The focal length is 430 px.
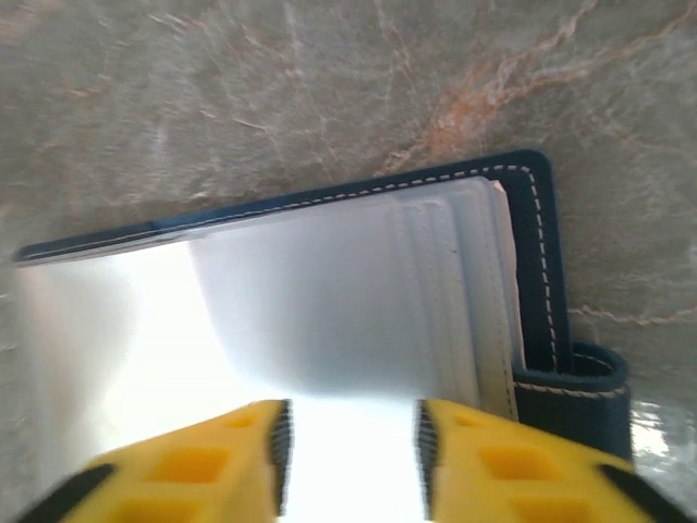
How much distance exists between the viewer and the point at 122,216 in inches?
5.15

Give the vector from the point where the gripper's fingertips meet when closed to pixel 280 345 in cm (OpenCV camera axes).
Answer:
(-1.8, -1.3, 1.2)

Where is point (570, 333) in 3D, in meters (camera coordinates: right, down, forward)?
(0.043, 0.015, 0.084)

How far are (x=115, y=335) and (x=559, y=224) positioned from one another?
0.130 m

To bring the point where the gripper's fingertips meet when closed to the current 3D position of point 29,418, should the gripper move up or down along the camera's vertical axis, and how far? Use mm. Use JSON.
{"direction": "down", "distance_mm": 33}

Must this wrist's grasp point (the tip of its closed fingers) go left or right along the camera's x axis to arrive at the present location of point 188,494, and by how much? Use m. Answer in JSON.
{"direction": "left", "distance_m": 0.022}

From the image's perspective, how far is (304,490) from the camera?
115mm

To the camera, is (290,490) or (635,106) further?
(290,490)

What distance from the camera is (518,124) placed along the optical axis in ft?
0.277

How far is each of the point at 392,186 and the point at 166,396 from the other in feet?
0.313

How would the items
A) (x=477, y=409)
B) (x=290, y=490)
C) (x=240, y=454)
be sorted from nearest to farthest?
1. (x=240, y=454)
2. (x=477, y=409)
3. (x=290, y=490)

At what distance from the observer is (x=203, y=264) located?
0.110 metres

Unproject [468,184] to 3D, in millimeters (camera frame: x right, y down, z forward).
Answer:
(22, -14, 81)

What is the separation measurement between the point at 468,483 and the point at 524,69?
0.243ft

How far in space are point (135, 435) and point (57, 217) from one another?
0.257 feet

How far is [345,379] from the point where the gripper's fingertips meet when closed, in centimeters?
0.9

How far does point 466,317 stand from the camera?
85 mm

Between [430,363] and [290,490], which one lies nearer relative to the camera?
[430,363]

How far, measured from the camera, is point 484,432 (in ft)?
0.241

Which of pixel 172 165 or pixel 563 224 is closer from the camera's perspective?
pixel 563 224

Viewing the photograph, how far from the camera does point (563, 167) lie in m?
0.084

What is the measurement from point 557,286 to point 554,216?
0.045ft

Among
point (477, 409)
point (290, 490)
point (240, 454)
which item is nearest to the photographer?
point (240, 454)

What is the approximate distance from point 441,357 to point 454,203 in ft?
0.105

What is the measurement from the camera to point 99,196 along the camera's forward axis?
0.434 feet

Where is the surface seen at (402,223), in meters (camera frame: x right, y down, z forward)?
(0.010, -0.007, 0.086)

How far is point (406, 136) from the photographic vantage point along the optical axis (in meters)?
0.093
